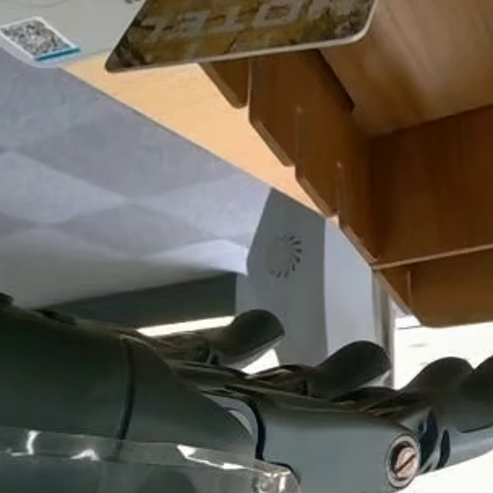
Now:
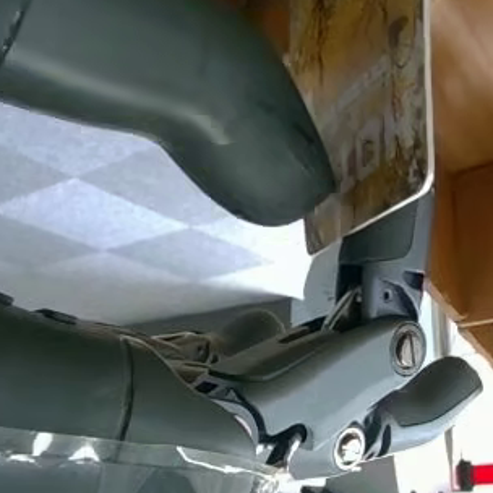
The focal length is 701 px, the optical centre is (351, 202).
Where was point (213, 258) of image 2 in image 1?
[156, 233]
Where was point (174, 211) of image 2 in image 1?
[116, 185]
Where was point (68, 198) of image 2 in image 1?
[6, 172]
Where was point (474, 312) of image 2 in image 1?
[386, 255]
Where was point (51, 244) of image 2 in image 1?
out of view
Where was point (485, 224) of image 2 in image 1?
[398, 185]
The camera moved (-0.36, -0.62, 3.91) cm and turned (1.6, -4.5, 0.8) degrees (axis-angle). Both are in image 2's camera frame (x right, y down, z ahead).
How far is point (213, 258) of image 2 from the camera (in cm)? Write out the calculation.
In image 1: (156, 233)
Lens distortion: small
With the camera's turn undone = (156, 233) rotated by (-1.6, 4.5, -0.8) degrees = (214, 254)
Disparity in y = 254 - 258 = -4 px, too small to triangulate
Depth ≈ 303.2 cm
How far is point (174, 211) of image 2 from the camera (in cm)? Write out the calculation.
In image 1: (116, 185)
Lens distortion: small
With the camera's turn undone = (116, 185) rotated by (-1.6, 4.5, -0.8) degrees = (176, 208)
Disparity in y = 208 - 211 = -3 px, too small to triangulate
Depth ≈ 253.3 cm
